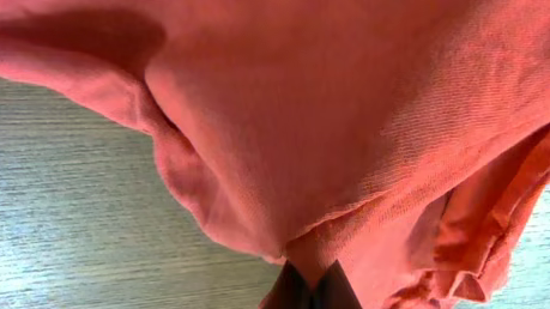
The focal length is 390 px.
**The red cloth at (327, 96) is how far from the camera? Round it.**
14 cm

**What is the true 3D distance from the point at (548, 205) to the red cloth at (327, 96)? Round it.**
15 cm

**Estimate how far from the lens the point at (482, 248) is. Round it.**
19 cm

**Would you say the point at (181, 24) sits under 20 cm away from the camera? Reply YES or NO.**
YES

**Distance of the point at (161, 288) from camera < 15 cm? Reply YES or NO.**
NO

